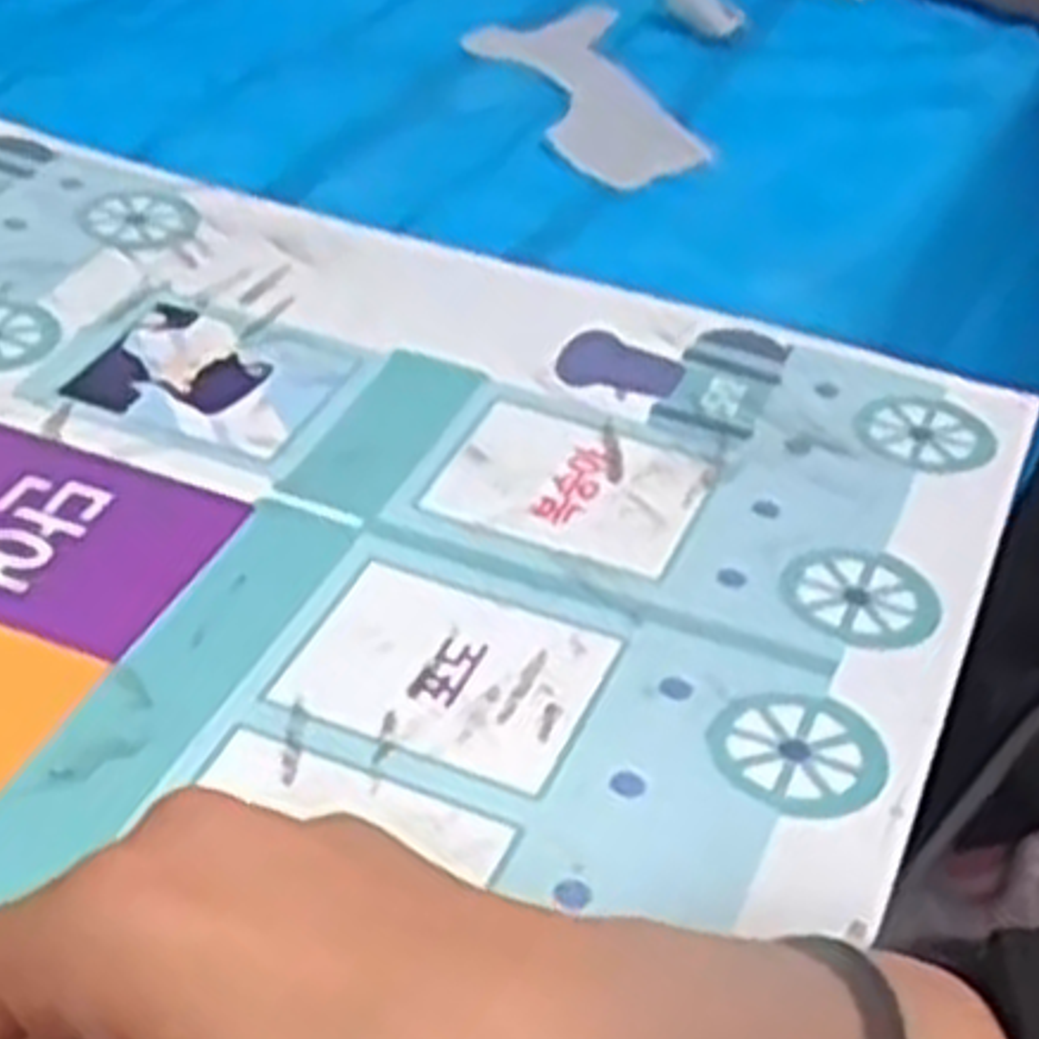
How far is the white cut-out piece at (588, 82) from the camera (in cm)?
68.0
